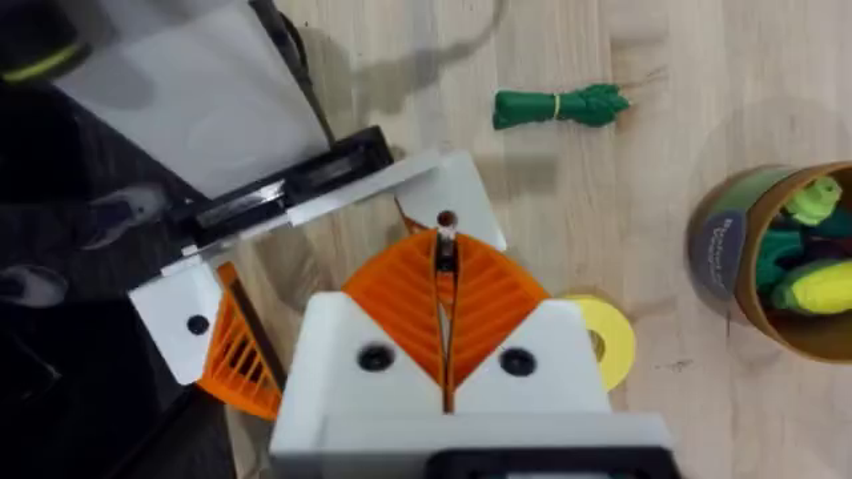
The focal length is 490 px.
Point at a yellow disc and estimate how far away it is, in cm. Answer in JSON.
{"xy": [607, 323], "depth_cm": 40.8}
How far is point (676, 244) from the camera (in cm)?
41.6
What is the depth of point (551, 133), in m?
0.401
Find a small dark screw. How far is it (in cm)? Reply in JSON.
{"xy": [377, 354], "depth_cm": 14.4}
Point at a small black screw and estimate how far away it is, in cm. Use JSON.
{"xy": [515, 358], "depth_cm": 13.8}
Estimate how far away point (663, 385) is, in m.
0.433
